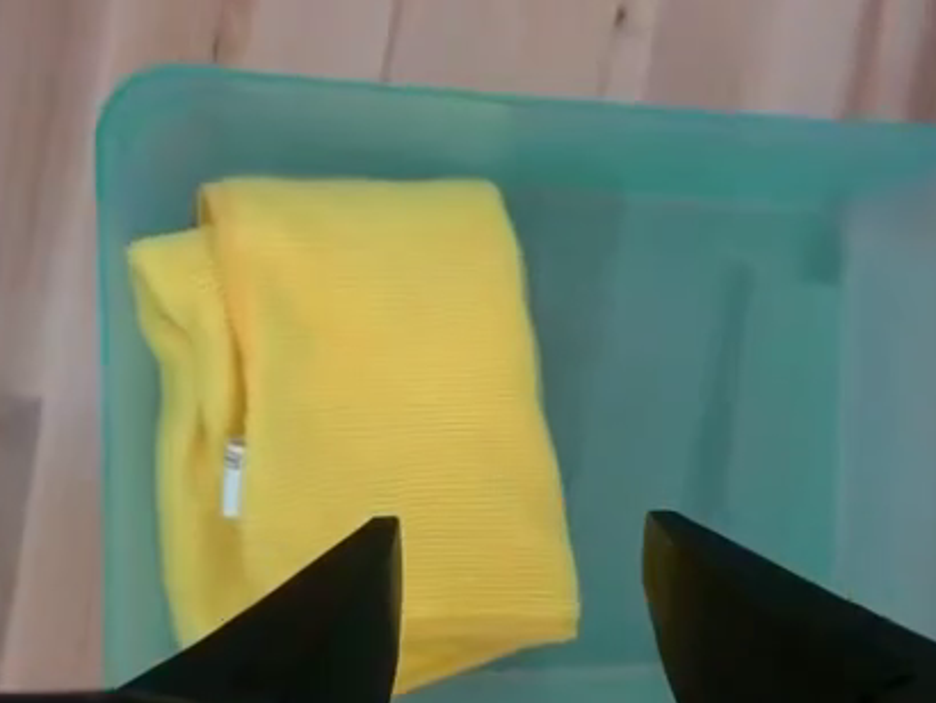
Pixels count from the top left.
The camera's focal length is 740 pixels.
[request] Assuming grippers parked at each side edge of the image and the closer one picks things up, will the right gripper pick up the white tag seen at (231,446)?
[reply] no
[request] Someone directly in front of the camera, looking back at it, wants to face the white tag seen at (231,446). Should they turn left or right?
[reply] right
